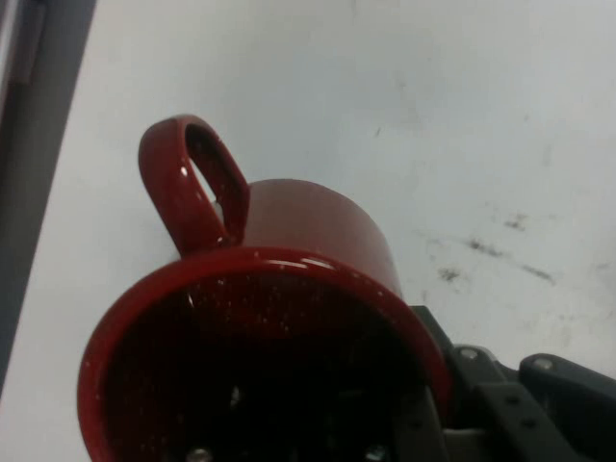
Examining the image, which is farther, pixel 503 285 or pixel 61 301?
pixel 61 301

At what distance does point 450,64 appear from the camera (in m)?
0.32

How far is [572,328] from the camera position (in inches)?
12.49

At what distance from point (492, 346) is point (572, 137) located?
0.12 metres

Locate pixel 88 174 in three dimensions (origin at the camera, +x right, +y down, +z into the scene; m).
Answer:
(-0.144, -0.037, 0.384)

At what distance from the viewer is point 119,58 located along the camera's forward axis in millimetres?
364

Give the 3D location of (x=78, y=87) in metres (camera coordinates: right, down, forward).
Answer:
(-0.146, -0.091, 0.373)

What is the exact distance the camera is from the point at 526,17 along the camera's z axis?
0.30 meters

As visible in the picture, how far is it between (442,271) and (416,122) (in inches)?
3.38

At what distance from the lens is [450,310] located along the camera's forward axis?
0.33 metres

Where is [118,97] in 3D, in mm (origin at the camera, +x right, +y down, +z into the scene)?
(-119, -84, 369)

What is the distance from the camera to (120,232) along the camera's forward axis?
0.39 metres

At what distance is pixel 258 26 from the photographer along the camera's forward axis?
0.34 metres

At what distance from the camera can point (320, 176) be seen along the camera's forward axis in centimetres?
34.4

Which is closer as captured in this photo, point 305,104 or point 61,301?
point 305,104

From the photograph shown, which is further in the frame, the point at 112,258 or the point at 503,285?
the point at 112,258

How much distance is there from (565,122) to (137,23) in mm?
254

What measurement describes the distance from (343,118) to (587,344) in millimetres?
182

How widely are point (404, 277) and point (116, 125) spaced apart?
0.669 feet

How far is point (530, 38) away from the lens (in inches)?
12.03

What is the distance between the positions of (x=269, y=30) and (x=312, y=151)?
0.07 m
